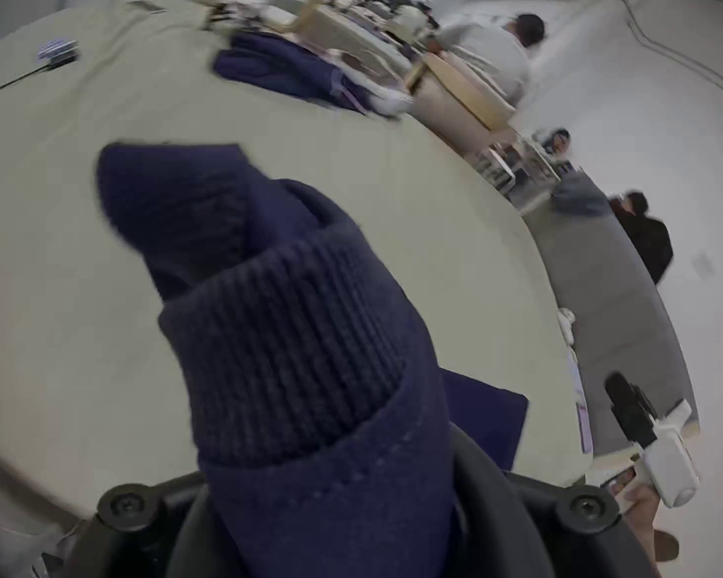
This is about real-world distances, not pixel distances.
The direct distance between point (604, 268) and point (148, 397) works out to 1.228m.
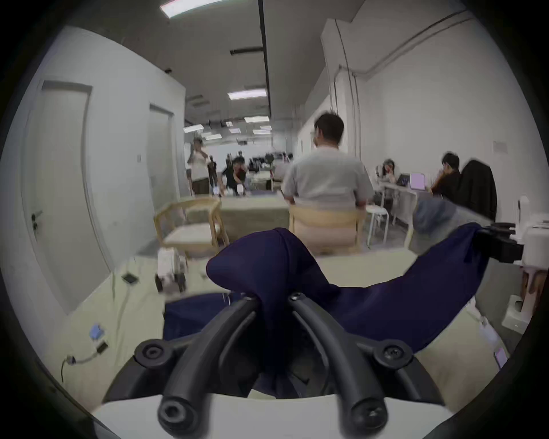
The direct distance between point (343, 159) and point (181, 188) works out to 3.250m.
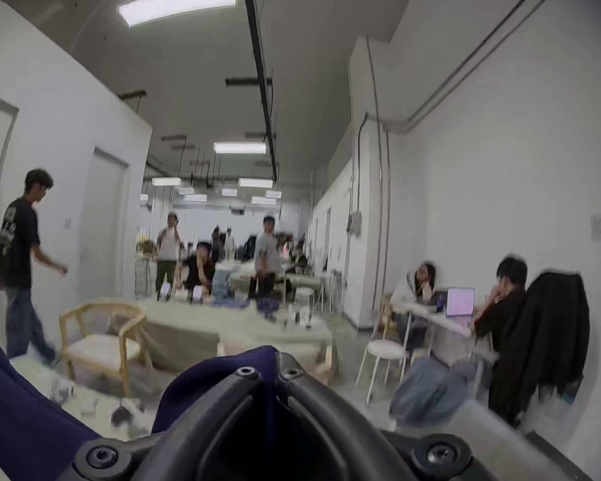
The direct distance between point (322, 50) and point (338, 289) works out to 4.940m.
